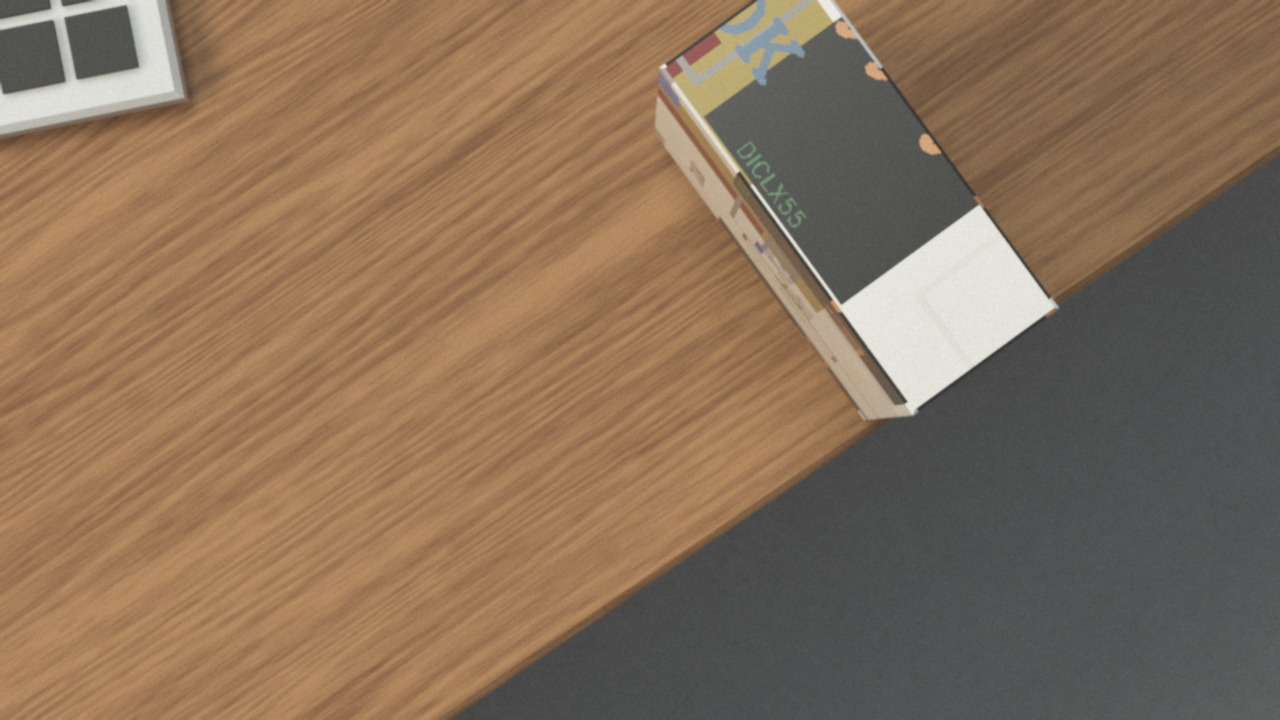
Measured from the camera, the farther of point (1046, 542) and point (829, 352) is point (1046, 542).
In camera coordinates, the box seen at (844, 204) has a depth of 814 mm.
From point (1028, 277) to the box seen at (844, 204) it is 42 mm.
